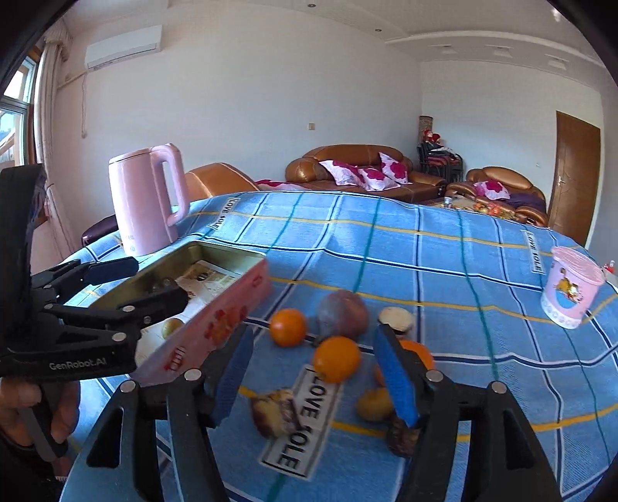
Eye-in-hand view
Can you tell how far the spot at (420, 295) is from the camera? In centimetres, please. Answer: Looks like 26.3 cm.
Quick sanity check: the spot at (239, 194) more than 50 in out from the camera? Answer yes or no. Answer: No
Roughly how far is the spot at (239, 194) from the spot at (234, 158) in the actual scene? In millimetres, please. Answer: Around 1995 mm.
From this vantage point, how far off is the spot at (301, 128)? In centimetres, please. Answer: Roughly 243.3 cm from the viewpoint.
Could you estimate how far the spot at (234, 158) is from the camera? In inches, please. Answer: It's about 85.1 in away.
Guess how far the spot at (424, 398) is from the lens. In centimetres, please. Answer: Around 6.6 cm.
